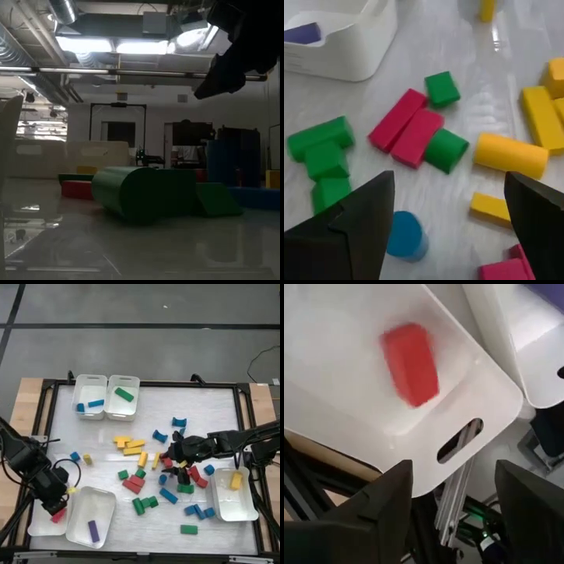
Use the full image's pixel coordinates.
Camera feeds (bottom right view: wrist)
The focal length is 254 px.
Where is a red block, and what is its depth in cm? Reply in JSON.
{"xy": [409, 363], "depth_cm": 20.1}
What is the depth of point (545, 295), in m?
0.21
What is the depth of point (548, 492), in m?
0.07
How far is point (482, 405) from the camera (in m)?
0.23
